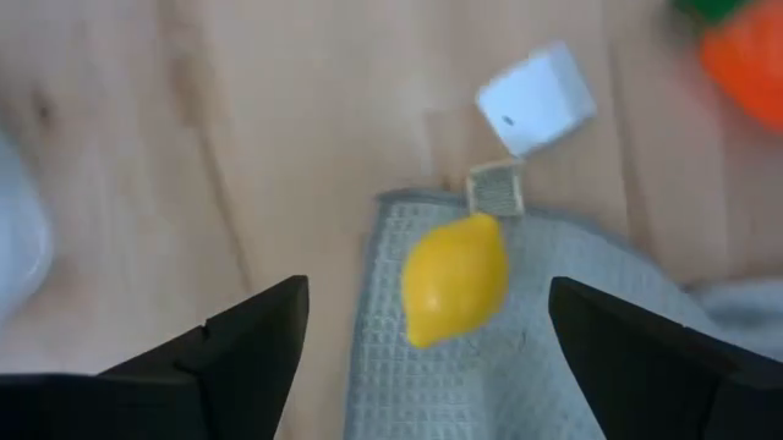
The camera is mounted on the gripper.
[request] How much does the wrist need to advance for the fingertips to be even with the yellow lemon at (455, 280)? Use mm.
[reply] 64
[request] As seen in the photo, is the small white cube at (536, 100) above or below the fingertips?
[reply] above
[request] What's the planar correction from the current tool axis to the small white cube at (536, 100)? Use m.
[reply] right 0.066, then up 0.045
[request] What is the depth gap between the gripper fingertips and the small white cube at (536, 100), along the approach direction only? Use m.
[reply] 0.129
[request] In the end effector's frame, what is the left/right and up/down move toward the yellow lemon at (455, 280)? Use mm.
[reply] right 17, then down 30
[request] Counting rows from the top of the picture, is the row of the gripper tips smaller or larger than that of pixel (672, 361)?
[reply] smaller
